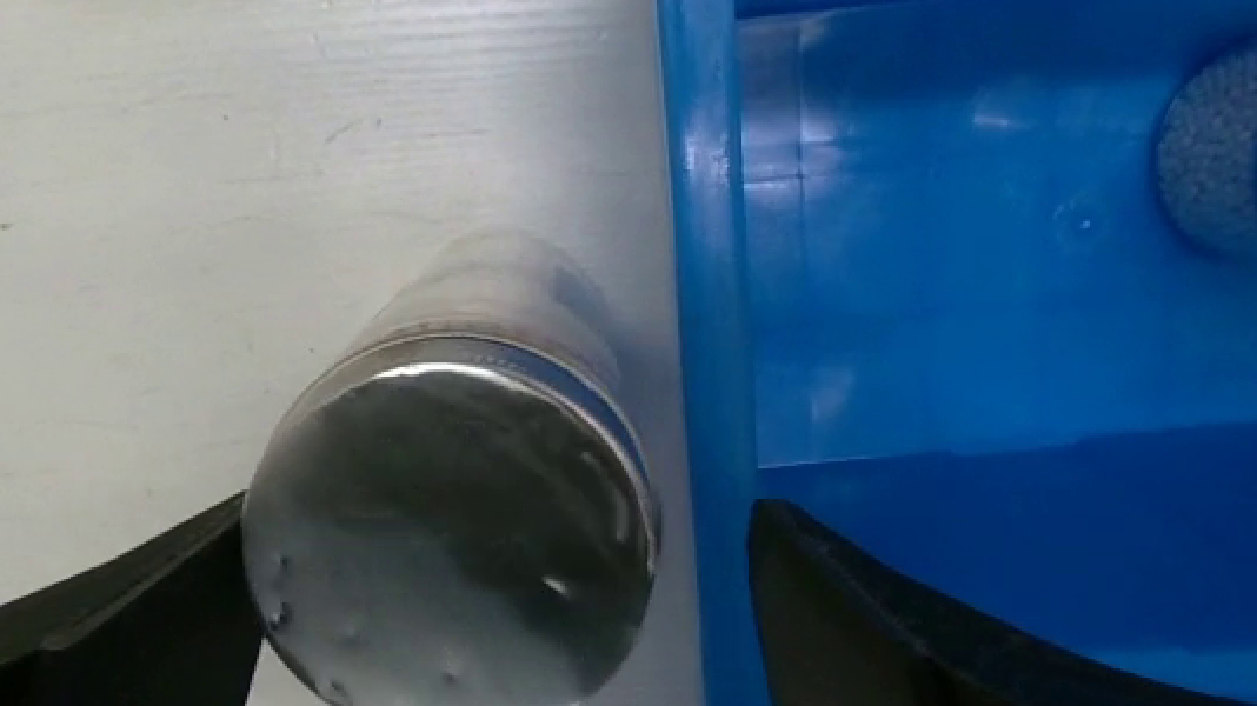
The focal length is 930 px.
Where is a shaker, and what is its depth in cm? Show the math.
Location: (455, 558)
Edge pixels: (332, 365), (625, 658)
Apparent size = √((625 − 332)² + (658 − 365)²) = 414 px
Actual size ≈ 5.6 cm
Distance from the camera = focal length × actual size ÷ apparent size = 930 × 5.6 ÷ 414 = 12.6 cm
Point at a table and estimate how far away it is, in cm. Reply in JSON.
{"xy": [163, 194], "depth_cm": 25.8}
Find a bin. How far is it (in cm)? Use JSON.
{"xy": [700, 194], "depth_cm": 14.8}
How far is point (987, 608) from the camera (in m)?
0.19
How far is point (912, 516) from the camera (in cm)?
23.6
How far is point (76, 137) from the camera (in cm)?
25.4
